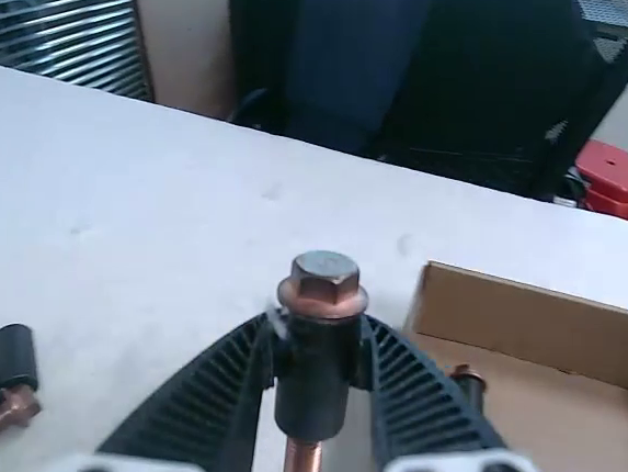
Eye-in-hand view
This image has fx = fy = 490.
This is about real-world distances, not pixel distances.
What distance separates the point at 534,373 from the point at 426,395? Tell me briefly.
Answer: 0.208 m or so.
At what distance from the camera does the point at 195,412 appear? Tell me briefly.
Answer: It's 0.092 m away.
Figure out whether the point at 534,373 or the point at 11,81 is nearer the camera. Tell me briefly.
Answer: The point at 534,373 is nearer.
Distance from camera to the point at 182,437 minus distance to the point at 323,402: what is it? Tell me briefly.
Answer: Close to -0.037 m.
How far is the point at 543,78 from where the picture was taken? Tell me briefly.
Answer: Around 0.531 m.
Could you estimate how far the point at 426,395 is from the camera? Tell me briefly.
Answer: About 0.096 m.
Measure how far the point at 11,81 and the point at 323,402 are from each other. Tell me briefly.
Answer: It comes to 0.553 m.
